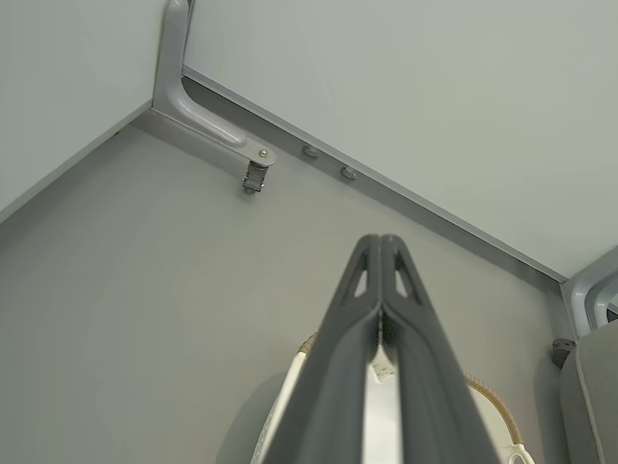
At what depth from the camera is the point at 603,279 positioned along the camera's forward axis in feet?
2.668

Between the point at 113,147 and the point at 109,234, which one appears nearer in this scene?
the point at 109,234

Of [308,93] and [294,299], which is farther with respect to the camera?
[308,93]

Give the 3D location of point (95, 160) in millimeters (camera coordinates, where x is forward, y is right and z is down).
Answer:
(717, -360, -121)

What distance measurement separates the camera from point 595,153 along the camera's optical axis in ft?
2.188

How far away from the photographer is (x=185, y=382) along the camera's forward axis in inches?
20.66

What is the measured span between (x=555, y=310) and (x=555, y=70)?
1.952 ft

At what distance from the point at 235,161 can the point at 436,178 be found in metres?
0.426

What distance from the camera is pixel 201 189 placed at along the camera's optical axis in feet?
2.488

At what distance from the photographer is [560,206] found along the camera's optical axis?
754 mm

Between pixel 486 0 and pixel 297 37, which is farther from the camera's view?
pixel 297 37

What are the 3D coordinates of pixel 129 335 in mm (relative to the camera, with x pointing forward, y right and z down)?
(544, -237, 138)

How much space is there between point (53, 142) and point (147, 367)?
0.307m

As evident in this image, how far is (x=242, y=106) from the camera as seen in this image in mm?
855

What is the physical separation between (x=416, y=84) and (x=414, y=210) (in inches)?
13.06

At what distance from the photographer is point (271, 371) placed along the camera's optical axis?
0.572 metres

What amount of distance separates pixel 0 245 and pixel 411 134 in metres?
0.685

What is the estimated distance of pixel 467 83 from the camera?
673 millimetres

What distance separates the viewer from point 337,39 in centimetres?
70.5

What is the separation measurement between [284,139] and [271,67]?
190 mm

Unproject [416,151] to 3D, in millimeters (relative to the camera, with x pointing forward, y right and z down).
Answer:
(785, 224, -169)
